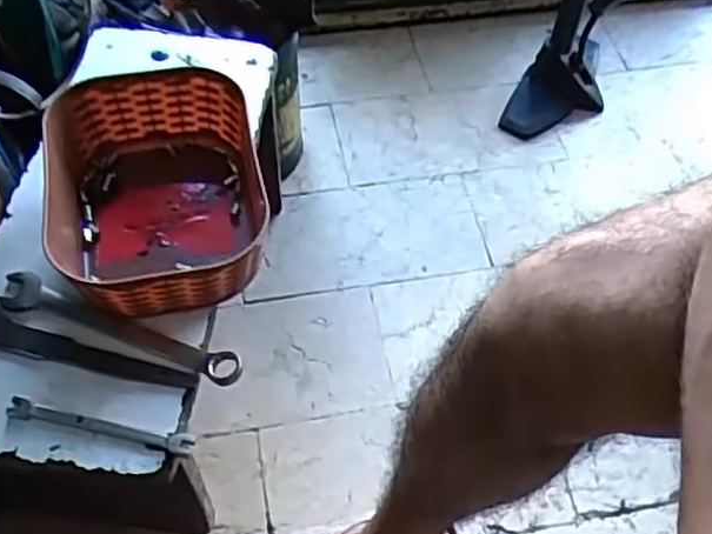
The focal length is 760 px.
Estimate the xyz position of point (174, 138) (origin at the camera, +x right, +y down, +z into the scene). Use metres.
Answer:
(-0.163, -0.116, 0.686)

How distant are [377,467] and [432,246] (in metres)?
0.284

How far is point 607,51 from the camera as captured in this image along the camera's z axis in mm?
1122

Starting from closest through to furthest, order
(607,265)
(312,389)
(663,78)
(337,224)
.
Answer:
1. (607,265)
2. (312,389)
3. (337,224)
4. (663,78)

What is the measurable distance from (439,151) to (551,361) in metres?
0.716

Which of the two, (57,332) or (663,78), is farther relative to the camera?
(663,78)

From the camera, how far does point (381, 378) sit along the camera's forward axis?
0.835 m

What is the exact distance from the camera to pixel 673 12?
1.188 meters

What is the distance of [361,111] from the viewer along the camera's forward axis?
1.053m

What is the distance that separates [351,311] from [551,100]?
0.444 m

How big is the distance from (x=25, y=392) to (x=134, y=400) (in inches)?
3.11

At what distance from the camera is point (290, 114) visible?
90.0cm

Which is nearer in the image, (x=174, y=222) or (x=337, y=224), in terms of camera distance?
(x=174, y=222)

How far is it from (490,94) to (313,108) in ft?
0.829

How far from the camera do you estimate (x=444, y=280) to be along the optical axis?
906 millimetres

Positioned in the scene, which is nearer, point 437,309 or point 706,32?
point 437,309

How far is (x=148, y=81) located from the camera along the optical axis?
0.643 metres

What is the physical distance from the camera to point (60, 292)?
0.597m

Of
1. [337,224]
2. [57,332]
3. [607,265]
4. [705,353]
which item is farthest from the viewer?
[337,224]

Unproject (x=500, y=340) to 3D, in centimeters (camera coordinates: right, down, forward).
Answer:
(6.5, 3.3, 33.8)

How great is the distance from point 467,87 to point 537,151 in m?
0.139

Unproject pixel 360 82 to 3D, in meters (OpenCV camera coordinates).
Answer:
(0.007, -0.263, 1.085)

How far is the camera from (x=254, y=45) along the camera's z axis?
762 millimetres
